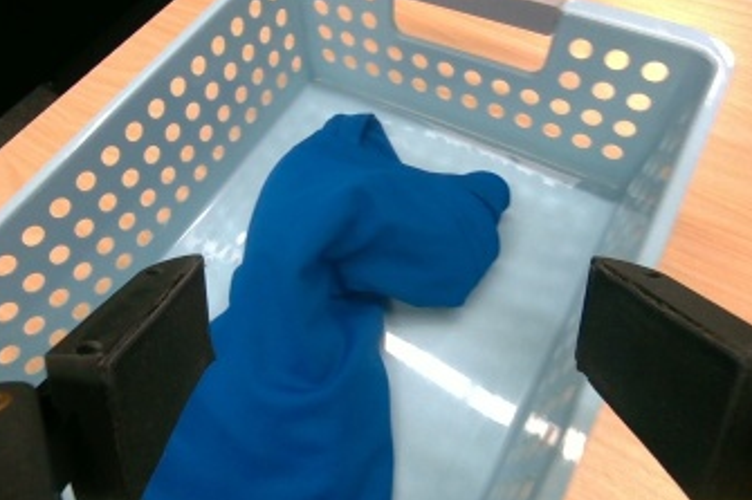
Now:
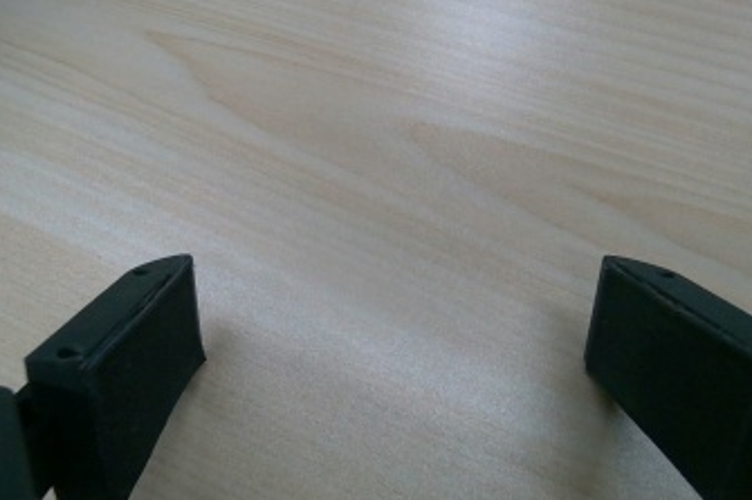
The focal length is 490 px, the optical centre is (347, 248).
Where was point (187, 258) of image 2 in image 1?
on the gripper
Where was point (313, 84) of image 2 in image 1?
out of view
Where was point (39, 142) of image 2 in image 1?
out of view
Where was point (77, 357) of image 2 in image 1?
on the gripper
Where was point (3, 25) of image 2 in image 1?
out of view
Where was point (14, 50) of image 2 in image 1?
out of view
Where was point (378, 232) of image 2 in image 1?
out of view
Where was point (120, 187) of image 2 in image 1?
out of view
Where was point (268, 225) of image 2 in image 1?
out of view
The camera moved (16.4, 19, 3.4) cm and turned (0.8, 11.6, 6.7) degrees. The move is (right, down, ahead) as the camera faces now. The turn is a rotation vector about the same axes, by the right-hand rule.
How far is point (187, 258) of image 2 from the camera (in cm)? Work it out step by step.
Same point in image 1: it moves with the camera, so can't triangulate
Depth by eye ~ 8.4 cm
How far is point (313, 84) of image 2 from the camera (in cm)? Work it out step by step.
Same point in image 1: out of view, so can't triangulate
Depth by eye ~ 13.9 cm
